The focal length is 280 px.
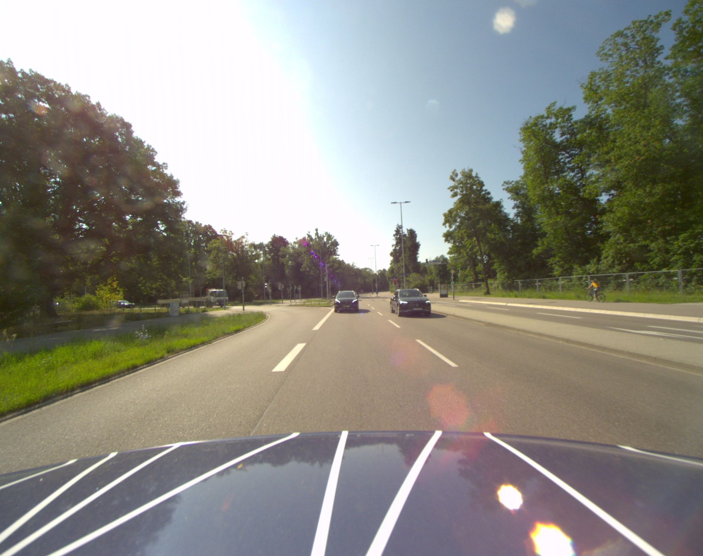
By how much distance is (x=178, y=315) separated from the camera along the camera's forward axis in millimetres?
21492

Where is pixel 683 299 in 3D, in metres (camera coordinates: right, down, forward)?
(20.20, 1.36, 17.34)

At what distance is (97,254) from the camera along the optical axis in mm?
27796

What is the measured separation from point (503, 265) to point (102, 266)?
54471 millimetres

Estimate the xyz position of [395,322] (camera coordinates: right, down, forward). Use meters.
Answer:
(2.23, 2.29, 14.05)

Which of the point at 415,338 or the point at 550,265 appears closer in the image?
the point at 415,338

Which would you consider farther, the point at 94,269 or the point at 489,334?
the point at 94,269

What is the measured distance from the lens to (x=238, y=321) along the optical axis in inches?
611

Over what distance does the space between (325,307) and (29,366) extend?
77.1 ft

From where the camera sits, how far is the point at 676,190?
22.0 m

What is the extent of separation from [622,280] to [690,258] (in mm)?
5206

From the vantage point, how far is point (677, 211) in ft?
70.2

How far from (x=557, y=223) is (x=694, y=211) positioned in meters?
12.1

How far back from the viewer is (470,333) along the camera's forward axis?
9.97m

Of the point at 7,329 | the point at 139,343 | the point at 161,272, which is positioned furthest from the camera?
the point at 161,272

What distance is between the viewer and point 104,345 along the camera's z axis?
787 centimetres

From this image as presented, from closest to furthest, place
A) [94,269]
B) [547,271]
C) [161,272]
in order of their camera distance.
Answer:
[94,269]
[161,272]
[547,271]

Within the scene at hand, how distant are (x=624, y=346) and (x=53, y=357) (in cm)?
1431

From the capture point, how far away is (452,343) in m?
7.95

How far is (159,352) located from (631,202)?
3278 cm

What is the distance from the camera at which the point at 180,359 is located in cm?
750

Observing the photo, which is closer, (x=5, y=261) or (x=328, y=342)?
(x=328, y=342)

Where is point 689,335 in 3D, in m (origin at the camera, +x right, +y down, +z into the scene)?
(10.83, 1.86, 9.04)
